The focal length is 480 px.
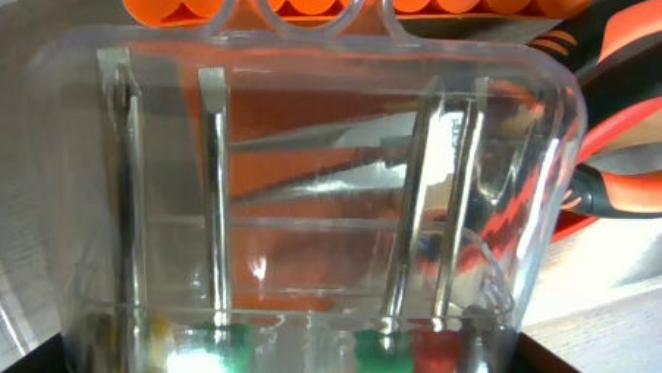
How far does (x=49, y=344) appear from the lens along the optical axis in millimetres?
73

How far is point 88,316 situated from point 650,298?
216mm

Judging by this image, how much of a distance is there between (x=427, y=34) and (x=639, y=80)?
2.21 inches

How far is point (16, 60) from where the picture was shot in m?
0.12

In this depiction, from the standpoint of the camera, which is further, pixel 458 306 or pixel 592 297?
pixel 592 297

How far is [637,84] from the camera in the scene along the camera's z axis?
0.393ft

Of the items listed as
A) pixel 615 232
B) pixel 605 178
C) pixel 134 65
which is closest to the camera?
pixel 134 65

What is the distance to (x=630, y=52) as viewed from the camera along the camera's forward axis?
12.9 centimetres

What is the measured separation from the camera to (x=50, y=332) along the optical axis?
156 mm

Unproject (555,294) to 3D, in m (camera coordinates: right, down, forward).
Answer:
(0.087, 0.042, 0.196)

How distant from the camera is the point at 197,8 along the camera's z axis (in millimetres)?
107

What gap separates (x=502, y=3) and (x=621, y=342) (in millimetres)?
162

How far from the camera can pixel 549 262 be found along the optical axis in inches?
7.49

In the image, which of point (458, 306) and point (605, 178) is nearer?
point (458, 306)

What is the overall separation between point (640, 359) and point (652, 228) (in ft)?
0.21

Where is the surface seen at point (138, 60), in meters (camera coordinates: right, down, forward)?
(-0.030, -0.019, 0.070)

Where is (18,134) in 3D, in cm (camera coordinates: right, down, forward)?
(-9.3, -1.5, 13.2)

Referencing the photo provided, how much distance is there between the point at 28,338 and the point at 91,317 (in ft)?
0.34

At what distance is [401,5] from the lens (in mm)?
120

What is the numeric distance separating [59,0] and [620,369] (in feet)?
0.84

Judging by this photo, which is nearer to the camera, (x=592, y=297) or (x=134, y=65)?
(x=134, y=65)

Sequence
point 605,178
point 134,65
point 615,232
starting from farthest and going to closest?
point 615,232, point 605,178, point 134,65

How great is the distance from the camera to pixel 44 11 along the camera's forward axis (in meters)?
0.12
